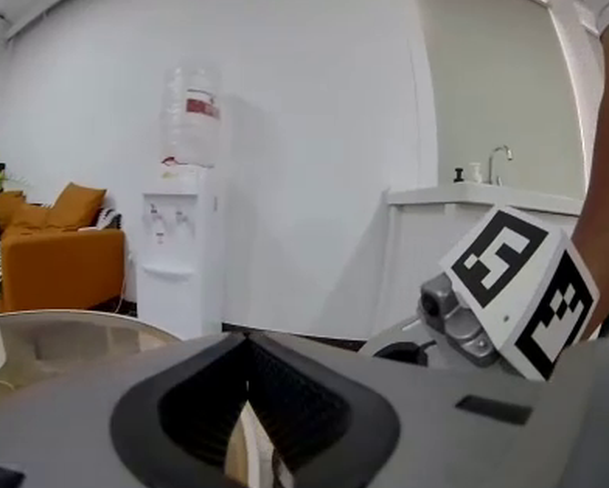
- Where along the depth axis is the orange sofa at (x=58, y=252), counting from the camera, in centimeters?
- Somewhere near 68.2cm.
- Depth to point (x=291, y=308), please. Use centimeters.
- Approximately 116.5cm.
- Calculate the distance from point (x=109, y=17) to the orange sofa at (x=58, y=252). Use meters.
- They're about 1.864m apart.
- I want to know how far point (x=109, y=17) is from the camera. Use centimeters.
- 88.6cm or so.
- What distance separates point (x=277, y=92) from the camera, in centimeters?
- Around 101.2cm.
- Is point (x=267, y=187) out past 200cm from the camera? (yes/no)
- No.
